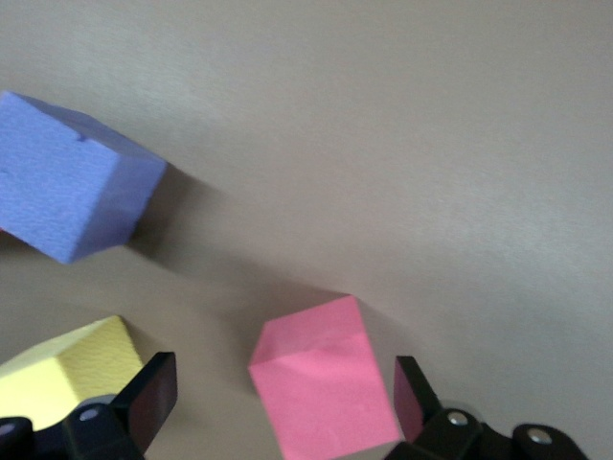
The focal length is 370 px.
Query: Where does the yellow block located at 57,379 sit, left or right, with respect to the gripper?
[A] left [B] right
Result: [A] left
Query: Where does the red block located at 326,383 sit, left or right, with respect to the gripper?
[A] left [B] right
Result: [B] right
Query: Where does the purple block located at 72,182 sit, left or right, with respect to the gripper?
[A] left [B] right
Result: [A] left
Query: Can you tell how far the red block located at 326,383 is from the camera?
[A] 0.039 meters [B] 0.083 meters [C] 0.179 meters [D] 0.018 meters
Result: [C] 0.179 meters
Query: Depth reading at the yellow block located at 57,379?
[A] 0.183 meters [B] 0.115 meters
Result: [A] 0.183 meters
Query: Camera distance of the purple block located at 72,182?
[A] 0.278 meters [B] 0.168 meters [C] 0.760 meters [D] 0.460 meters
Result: [B] 0.168 meters
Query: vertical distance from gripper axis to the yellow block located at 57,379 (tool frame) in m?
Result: Down: 0.011 meters
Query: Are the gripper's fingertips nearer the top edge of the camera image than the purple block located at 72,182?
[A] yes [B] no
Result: [B] no
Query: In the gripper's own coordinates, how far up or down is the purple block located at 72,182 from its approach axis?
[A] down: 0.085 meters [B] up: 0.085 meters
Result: [B] up: 0.085 meters
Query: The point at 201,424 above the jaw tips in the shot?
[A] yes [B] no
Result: [B] no
